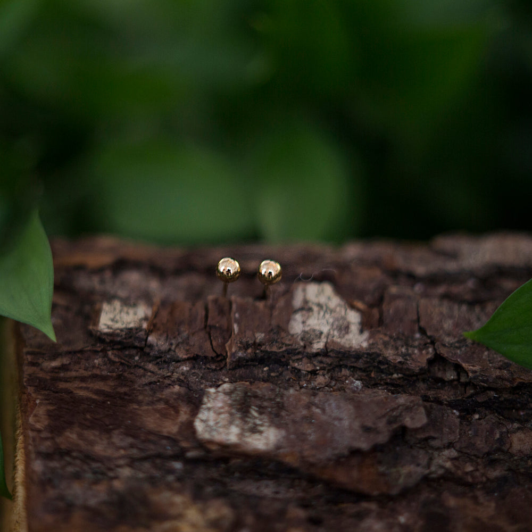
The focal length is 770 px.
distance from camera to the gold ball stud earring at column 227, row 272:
13 centimeters
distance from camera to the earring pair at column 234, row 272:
13 centimeters
